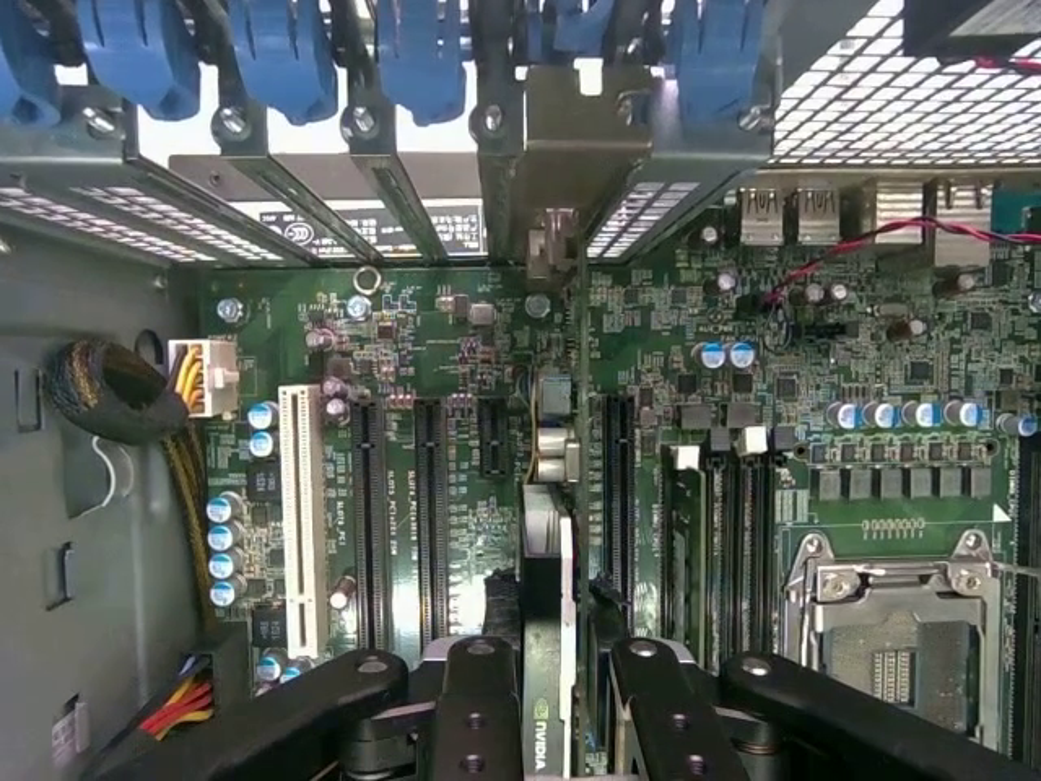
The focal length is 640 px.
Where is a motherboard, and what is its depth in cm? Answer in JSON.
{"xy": [792, 487], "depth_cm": 21.5}
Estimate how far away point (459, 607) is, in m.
0.214
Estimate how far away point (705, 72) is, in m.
0.091
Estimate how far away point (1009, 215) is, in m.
0.207
